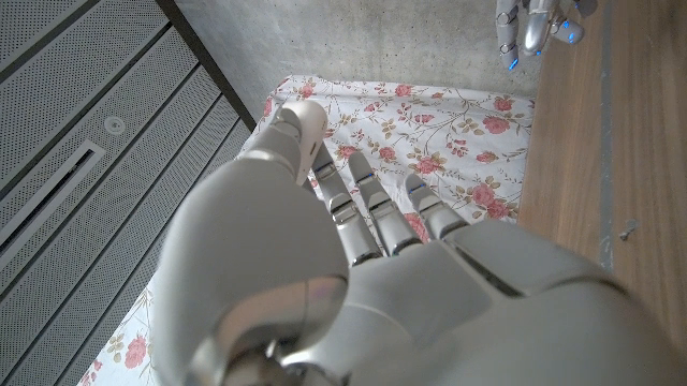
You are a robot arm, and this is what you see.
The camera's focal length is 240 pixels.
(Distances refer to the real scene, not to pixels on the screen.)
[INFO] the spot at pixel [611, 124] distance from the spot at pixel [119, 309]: 1902 millimetres
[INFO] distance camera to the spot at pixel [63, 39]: 874 millimetres
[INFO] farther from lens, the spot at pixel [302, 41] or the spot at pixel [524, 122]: the spot at pixel [302, 41]
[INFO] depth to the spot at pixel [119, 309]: 1270 millimetres
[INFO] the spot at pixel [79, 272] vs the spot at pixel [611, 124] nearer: the spot at pixel [611, 124]
